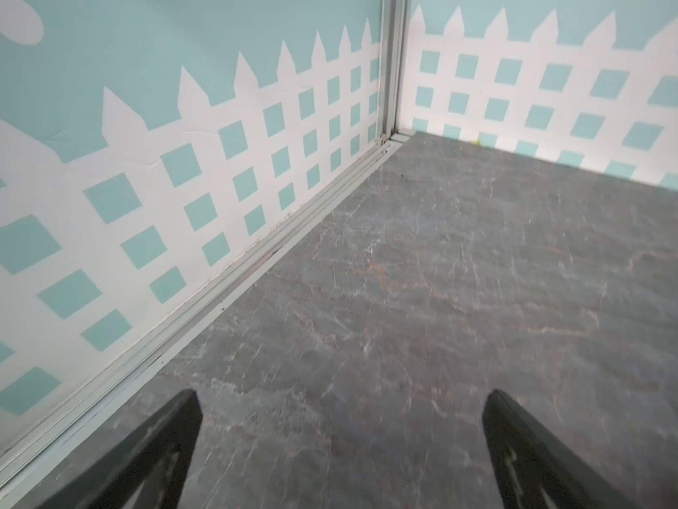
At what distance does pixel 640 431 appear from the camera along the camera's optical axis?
0.181m

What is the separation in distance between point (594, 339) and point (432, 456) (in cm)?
15.8

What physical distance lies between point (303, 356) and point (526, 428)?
16.6cm

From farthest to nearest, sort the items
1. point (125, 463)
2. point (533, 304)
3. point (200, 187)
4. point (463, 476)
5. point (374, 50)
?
point (374, 50), point (200, 187), point (533, 304), point (463, 476), point (125, 463)

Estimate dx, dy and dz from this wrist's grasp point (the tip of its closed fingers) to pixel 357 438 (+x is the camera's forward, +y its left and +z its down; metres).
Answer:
(0.087, -0.013, 0.060)

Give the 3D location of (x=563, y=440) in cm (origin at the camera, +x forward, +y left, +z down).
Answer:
(17.9, -13.8, 10.7)

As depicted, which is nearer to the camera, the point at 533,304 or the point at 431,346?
the point at 431,346

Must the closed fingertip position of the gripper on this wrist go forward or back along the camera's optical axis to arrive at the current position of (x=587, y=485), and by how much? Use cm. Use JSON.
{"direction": "back", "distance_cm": 3.5}

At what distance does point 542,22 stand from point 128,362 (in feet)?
1.969

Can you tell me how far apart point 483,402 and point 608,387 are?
8.8 centimetres

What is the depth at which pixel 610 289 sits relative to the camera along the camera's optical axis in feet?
0.834

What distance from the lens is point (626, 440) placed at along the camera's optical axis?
0.178 m

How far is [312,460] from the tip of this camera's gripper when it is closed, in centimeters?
10.6

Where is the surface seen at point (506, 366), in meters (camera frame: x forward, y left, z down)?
(0.210, -0.123, 0.076)

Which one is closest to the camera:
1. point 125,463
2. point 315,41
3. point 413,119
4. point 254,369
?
point 125,463

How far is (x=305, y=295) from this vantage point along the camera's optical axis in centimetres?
25.9

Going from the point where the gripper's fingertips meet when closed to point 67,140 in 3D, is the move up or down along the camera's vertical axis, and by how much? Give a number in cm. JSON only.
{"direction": "up", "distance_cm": 12.0}

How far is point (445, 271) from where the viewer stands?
0.274 metres

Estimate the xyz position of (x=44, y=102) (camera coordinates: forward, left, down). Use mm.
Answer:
(173, 183, -88)

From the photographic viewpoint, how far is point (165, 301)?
29.3cm

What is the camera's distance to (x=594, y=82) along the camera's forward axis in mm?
367

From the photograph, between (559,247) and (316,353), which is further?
(559,247)

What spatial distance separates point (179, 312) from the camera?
30.1 centimetres

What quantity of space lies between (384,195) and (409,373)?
0.215 meters

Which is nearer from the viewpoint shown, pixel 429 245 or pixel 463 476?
pixel 463 476

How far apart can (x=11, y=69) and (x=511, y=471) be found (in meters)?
0.293

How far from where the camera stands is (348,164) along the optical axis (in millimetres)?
498
